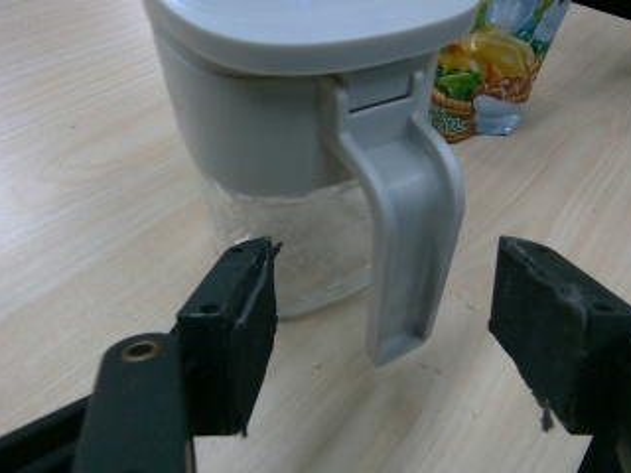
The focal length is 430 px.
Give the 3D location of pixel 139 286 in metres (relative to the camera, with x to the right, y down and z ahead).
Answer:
(-0.071, 0.020, 0.179)

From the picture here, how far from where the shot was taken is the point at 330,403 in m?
0.148

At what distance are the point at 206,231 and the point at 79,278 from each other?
2.10 inches

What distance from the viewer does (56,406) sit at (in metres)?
0.148

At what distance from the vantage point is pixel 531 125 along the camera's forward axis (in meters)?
0.263

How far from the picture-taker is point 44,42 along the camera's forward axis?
315mm

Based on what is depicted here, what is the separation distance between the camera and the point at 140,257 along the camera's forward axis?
18.9 cm

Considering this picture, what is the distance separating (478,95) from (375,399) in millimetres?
171

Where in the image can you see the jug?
(269, 127)

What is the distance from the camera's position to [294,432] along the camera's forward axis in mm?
142

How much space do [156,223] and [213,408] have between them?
0.146 metres

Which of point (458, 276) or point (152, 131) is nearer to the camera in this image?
point (458, 276)

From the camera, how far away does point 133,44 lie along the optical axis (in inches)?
12.50

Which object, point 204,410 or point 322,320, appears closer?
point 204,410

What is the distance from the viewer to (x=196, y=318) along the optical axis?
0.227ft

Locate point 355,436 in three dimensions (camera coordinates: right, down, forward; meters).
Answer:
(0.014, 0.067, 0.141)

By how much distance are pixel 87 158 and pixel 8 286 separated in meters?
0.080

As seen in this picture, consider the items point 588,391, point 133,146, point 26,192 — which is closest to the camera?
point 588,391
